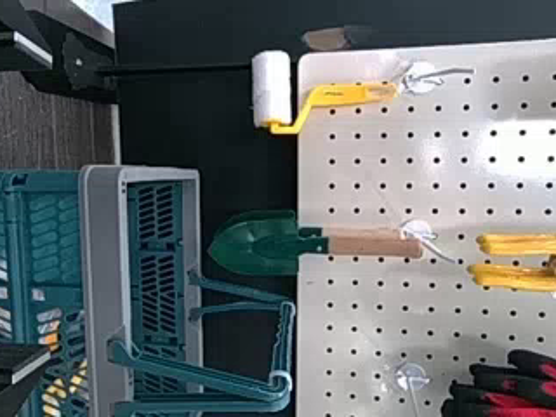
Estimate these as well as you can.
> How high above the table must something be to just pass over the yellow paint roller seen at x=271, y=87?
It reaches 36.3 centimetres.
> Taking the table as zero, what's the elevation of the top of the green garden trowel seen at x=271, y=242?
Its top is 37.8 centimetres up.
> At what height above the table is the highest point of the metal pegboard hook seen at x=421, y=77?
It reaches 42.4 centimetres.
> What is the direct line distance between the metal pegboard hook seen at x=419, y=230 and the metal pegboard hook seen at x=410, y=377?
I get 17.8 centimetres.
